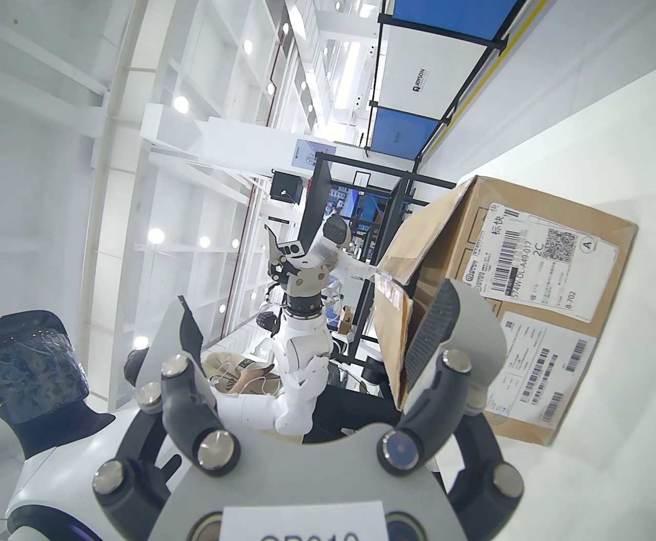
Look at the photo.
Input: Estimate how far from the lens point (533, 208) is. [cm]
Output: Maybe 21.0 centimeters.
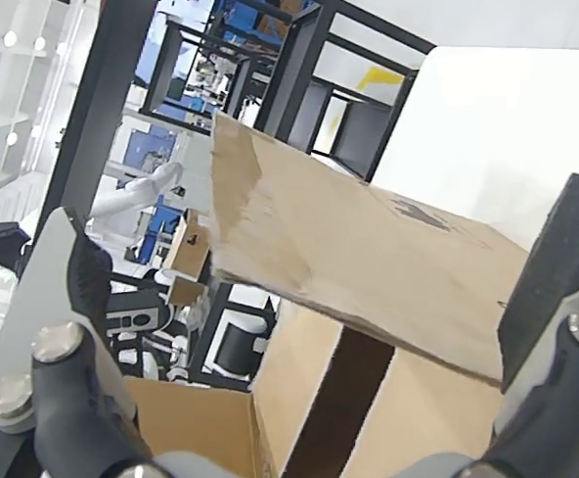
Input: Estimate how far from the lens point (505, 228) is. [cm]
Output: Maybe 42.8 centimeters.
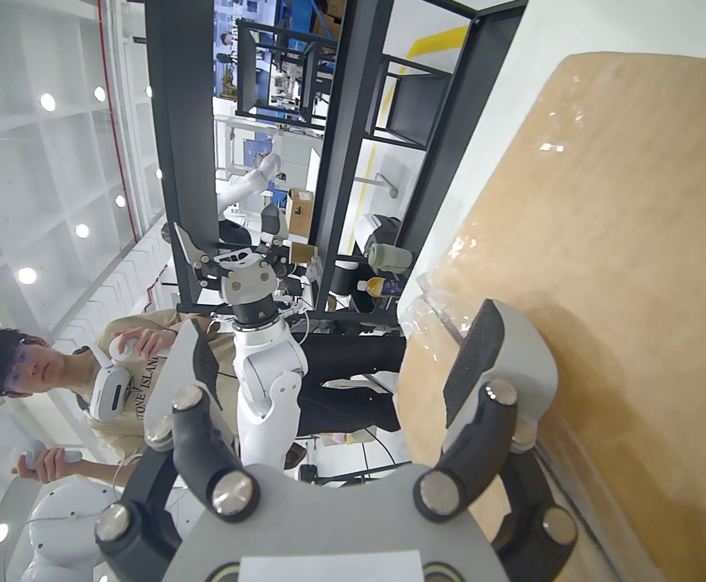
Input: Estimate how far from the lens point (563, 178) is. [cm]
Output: Maybe 10.2 centimeters.
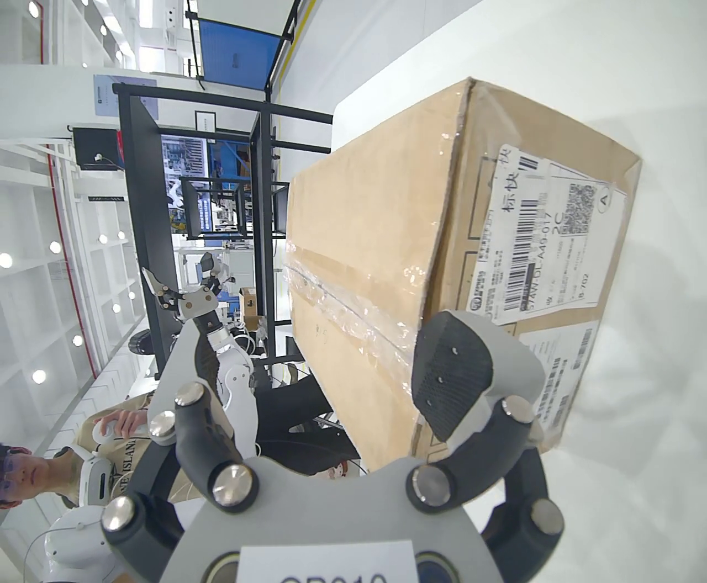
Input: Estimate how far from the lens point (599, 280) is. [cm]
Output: Maybe 16.8 centimeters.
